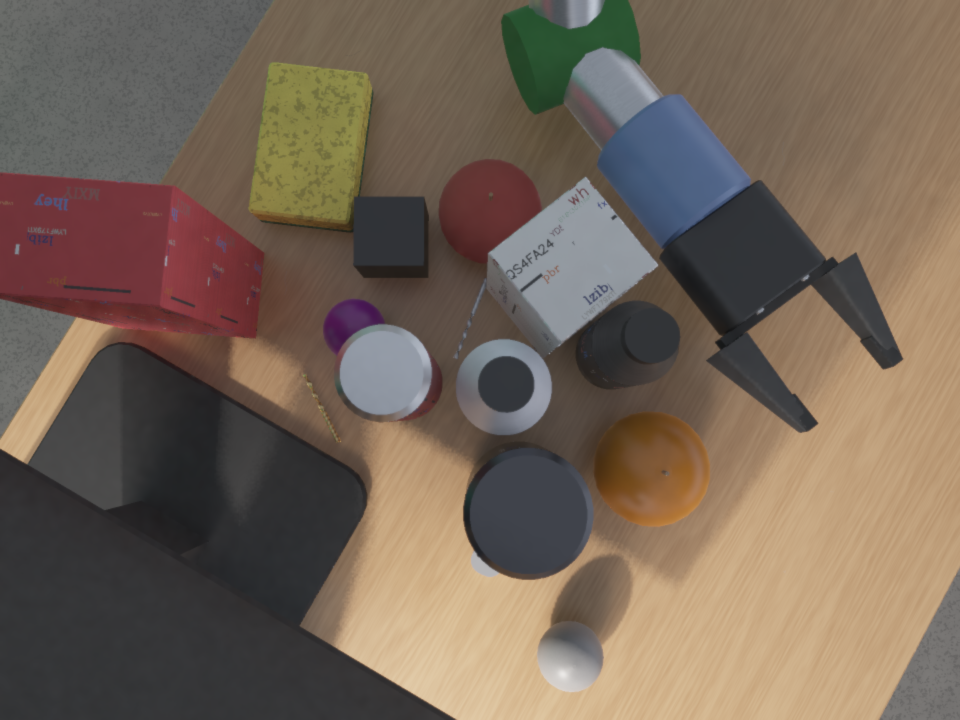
spatial distance the sponge near (311,147) to the cube near (391,236) (cm): 8.9
est. distance the box near (565,267) to the surface at (901,452) (cm): 29.8
nearer item, the cube near (391,236) vs the box near (565,267): box
farthest of the sponge near (311,147) and the surface at (831,284): sponge near (311,147)
the surface at (901,452) depth (from camera) (cm): 54.1
the surface at (214,422) camera depth (cm): 53.2
nearer to lens (the surface at (285,511) / the surface at (650,136)): surface at (650,136)
